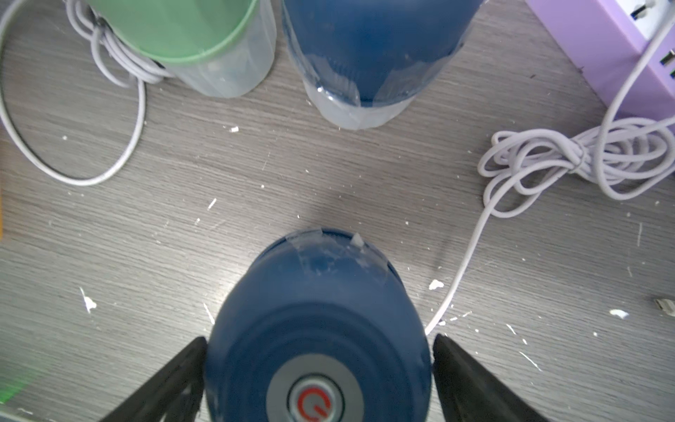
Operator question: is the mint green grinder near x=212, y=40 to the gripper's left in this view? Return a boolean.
True
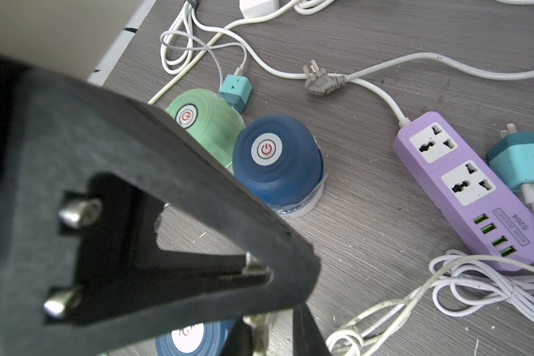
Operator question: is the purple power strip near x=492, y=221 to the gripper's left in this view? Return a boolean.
False
